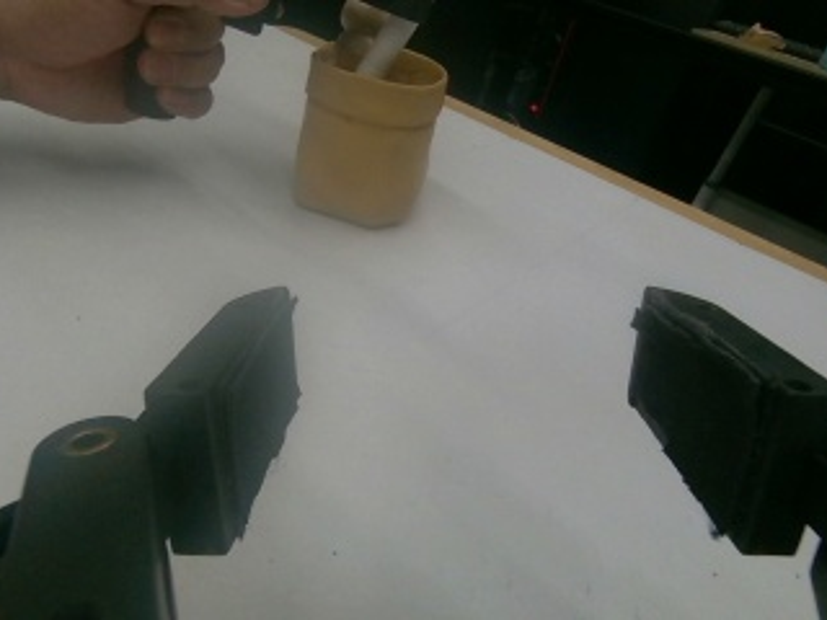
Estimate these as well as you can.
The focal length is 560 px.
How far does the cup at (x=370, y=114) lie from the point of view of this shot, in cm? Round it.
26 cm.

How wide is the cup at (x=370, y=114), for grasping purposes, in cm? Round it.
6 cm.

